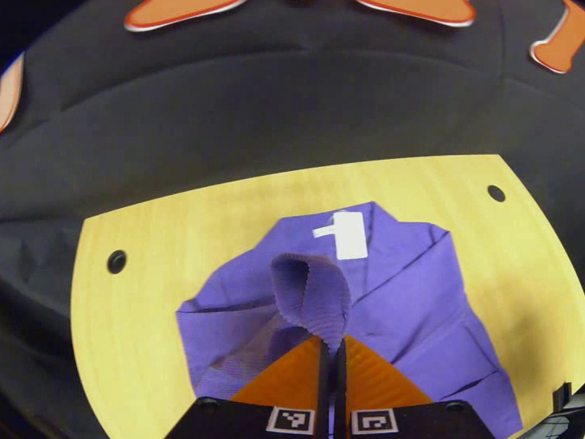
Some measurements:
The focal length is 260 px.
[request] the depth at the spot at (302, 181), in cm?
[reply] Around 52.7 cm.
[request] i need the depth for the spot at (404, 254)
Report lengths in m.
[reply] Around 0.403 m.
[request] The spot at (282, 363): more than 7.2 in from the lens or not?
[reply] No.
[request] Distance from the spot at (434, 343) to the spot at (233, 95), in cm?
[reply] Around 48.4 cm.
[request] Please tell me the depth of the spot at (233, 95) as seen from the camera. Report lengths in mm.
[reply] Around 291 mm.
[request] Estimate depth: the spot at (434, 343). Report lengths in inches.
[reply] Around 11.6 in.
